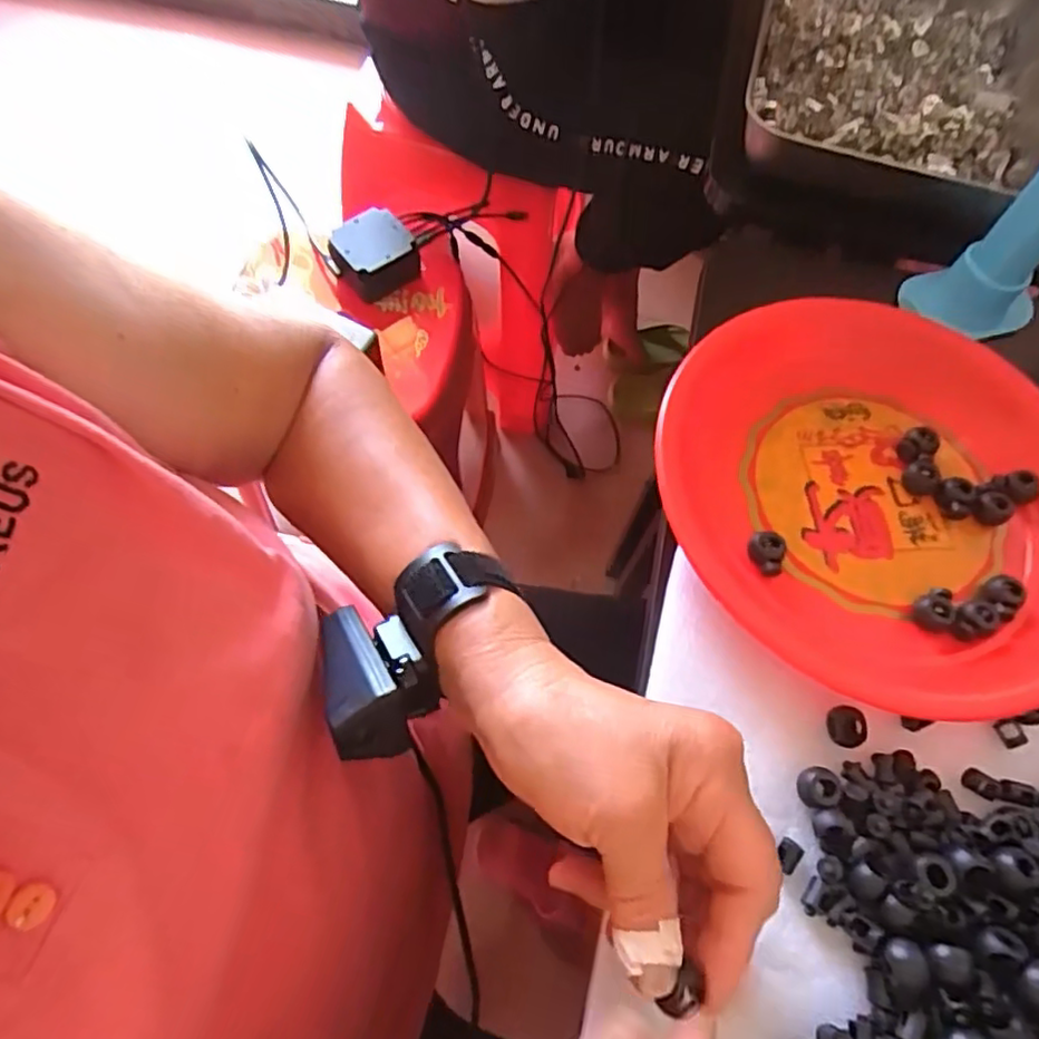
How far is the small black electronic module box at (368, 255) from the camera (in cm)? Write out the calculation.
Endpoints: (352, 217), (395, 292)
Real size ≈ 9.7 cm
Size in pixels = sqrt((395 - 352)^2 + (292 - 217)^2) = 86 px
Focal length ≈ 710 px
Distance from the camera = focal length * real size / size in pixels = 710 * 9.7 / 86 = 80.1 cm
